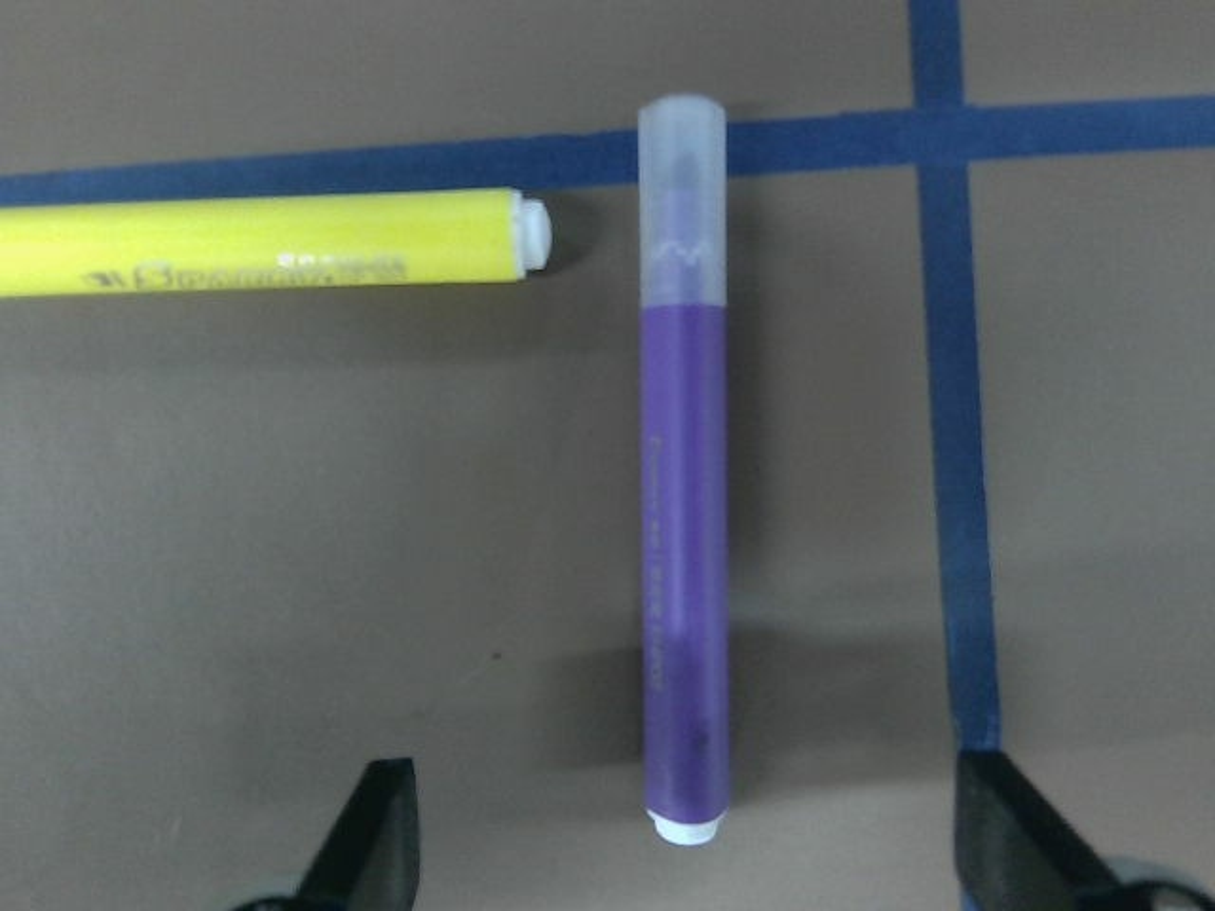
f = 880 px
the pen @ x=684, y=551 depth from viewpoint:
15.7 centimetres
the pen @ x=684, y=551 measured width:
1.5 centimetres
